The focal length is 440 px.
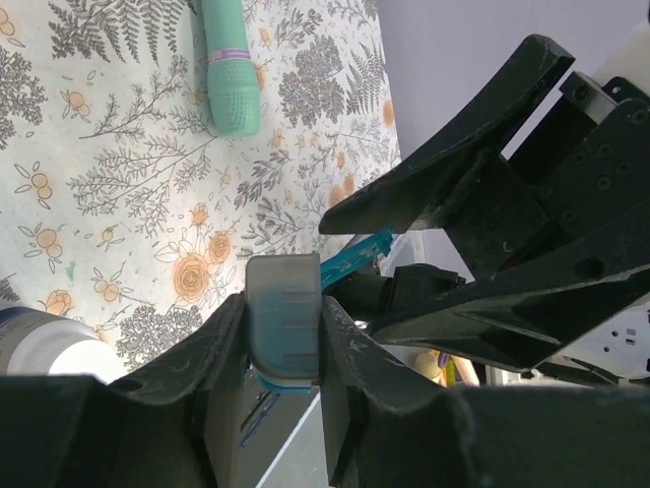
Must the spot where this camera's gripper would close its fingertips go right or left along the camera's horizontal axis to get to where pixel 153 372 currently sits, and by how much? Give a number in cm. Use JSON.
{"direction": "left", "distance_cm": 1.7}

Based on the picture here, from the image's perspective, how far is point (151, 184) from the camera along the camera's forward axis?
33.4 cm

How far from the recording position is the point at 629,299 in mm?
162

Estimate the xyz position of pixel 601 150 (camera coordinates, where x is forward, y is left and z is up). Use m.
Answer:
(0.176, -0.106, 0.036)

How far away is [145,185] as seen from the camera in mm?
329

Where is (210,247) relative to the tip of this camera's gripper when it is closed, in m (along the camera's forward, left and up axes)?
(0.243, 0.090, 0.017)

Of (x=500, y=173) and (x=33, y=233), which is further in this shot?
(x=33, y=233)

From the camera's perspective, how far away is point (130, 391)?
67 millimetres

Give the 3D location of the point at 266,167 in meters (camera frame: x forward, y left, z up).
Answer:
(0.454, 0.062, 0.080)

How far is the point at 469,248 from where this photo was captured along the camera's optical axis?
0.752ft

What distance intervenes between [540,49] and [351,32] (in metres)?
0.467

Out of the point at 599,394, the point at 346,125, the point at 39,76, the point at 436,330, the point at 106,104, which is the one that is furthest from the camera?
the point at 346,125

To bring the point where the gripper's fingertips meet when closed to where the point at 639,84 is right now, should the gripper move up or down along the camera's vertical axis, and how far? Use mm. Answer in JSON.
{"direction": "up", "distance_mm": 82}

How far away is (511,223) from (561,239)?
0.076 ft

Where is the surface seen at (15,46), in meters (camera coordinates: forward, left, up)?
(0.246, 0.186, 0.119)

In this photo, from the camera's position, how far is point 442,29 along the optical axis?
67.4 cm

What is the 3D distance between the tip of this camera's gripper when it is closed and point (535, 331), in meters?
0.107

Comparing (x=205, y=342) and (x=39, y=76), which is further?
(x=39, y=76)

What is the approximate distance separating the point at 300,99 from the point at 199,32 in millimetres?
156

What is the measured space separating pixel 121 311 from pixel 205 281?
87 millimetres

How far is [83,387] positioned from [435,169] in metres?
0.183

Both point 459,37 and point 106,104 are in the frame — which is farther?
point 459,37

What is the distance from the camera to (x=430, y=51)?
2.282 ft

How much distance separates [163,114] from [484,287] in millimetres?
284

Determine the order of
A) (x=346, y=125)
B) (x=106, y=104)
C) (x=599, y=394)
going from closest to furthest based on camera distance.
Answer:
(x=599, y=394), (x=106, y=104), (x=346, y=125)

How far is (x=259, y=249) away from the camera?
0.451 metres

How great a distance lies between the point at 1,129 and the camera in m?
0.242
